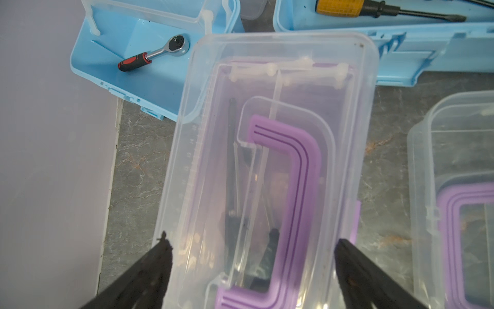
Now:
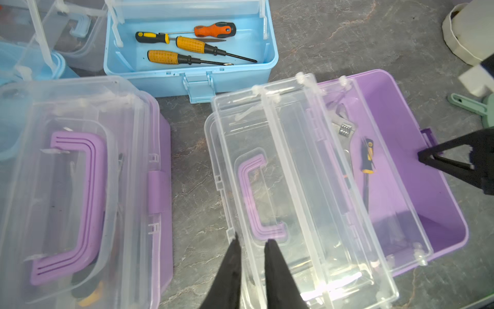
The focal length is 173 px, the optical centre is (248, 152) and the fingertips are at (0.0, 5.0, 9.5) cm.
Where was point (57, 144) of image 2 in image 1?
[256, 137]
